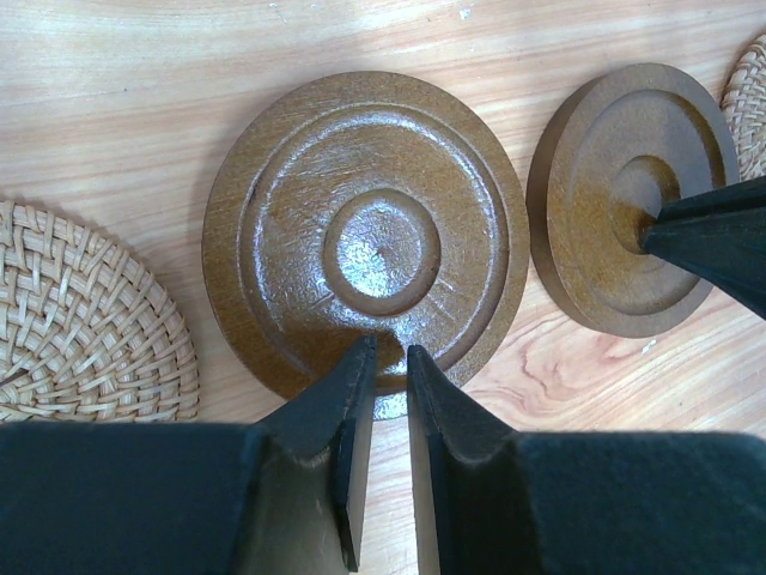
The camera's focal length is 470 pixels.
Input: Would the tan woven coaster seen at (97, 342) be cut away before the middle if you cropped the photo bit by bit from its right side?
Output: no
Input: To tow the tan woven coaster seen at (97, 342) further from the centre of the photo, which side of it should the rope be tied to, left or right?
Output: left
